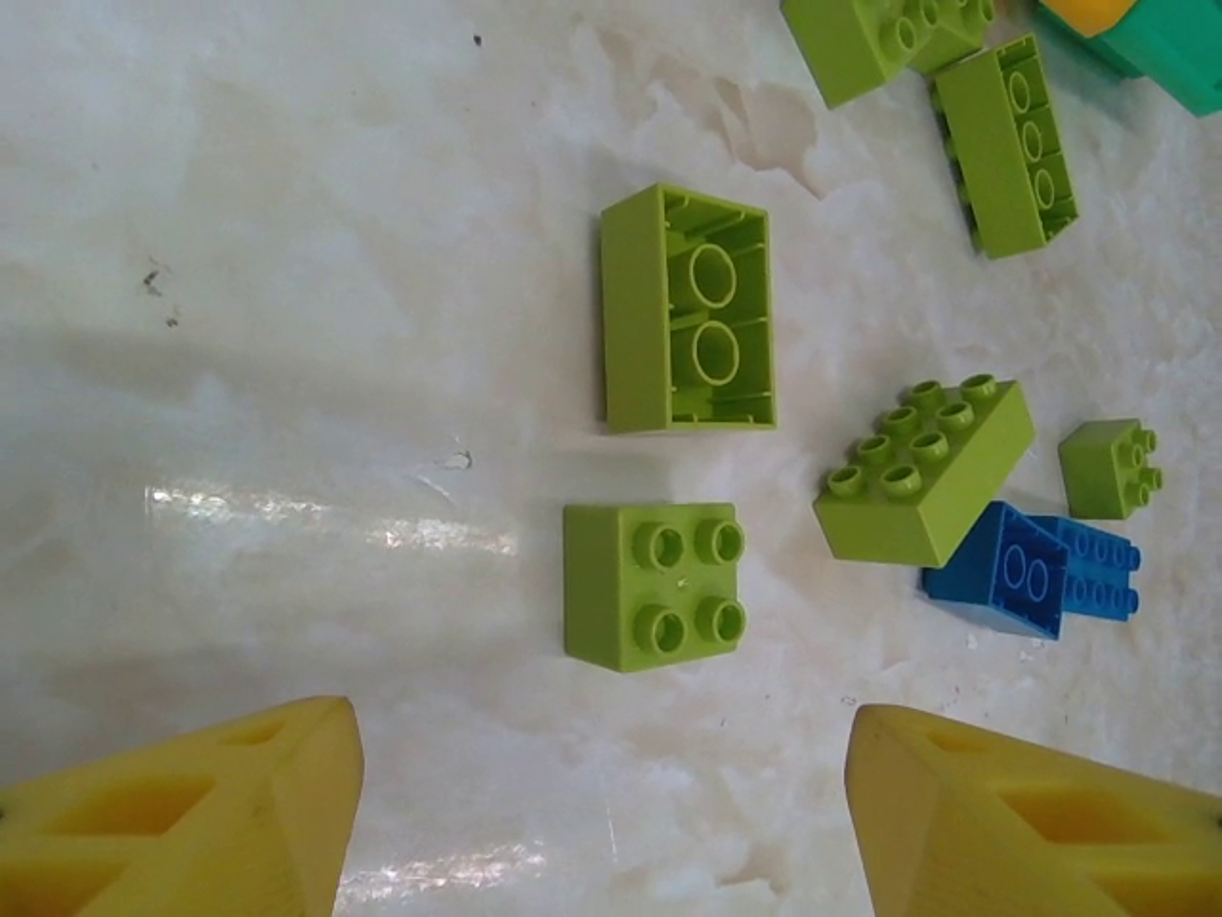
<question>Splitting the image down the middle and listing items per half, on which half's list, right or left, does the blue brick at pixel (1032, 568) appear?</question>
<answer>right</answer>
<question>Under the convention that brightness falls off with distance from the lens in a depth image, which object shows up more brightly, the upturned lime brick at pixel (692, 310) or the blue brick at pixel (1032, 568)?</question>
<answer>the upturned lime brick</answer>
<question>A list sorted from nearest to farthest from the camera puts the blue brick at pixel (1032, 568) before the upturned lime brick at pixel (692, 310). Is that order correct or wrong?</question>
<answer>wrong</answer>
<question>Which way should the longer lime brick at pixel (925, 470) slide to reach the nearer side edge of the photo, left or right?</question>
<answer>right</answer>
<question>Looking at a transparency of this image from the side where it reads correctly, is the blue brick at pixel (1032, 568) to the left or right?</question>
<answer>right</answer>
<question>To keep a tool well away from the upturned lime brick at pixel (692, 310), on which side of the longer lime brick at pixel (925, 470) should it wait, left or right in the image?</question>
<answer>right</answer>
